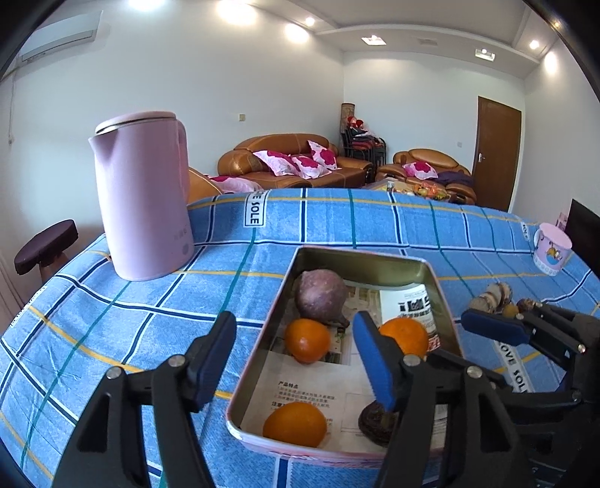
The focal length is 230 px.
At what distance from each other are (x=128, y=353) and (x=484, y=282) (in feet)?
1.503

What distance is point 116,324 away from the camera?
192mm

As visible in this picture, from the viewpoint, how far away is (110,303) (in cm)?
21.8

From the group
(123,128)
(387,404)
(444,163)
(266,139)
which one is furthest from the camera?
(444,163)

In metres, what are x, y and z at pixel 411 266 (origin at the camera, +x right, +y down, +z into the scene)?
(0.133, 0.011, 0.232)

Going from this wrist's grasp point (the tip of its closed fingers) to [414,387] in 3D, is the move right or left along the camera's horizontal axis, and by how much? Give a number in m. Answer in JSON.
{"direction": "right", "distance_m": 0.042}

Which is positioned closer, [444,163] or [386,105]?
[444,163]

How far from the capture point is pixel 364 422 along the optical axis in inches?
4.58

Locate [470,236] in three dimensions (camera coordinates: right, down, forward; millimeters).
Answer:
(334, -38, 338)

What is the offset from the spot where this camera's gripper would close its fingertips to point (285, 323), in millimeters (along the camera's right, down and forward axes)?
(-7, 27, 79)

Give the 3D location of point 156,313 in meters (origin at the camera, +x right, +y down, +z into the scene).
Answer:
(-0.149, 0.061, 0.212)

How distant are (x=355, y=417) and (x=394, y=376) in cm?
9.3

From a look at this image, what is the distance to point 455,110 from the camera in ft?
8.485

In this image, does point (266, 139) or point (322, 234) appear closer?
point (322, 234)

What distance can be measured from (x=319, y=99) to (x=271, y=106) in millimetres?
1162

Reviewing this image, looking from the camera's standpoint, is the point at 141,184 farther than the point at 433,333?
Yes

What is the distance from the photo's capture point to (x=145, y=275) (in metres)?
0.261

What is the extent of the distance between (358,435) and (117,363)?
0.215 meters

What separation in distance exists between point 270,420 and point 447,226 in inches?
15.94

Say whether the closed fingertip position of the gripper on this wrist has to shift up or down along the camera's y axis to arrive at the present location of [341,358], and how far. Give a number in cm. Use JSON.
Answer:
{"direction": "down", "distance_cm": 5.1}

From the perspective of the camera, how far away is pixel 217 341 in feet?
0.290

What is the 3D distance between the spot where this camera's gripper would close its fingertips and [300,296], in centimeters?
6.1

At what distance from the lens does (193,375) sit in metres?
0.068

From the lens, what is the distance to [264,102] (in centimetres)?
242.1

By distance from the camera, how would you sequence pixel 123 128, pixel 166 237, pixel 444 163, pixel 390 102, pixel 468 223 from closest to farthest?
pixel 123 128, pixel 166 237, pixel 468 223, pixel 444 163, pixel 390 102

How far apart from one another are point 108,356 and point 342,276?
0.273 metres

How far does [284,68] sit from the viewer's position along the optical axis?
94.42 inches
